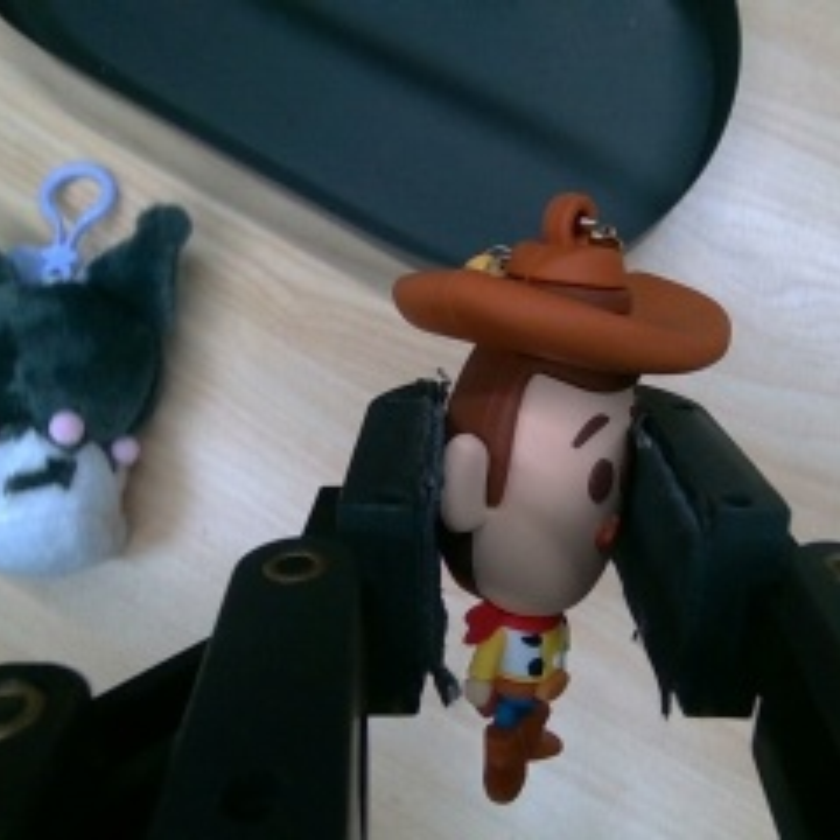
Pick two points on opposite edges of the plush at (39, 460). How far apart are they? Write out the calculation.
True span: about 10.9 cm
Endpoints: (38, 572), (43, 264)
Span in pixels = sqrt((43 - 38)^2 + (572 - 264)^2) = 308 px
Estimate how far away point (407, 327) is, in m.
0.28
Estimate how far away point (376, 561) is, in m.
0.08
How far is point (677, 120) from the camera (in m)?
0.28
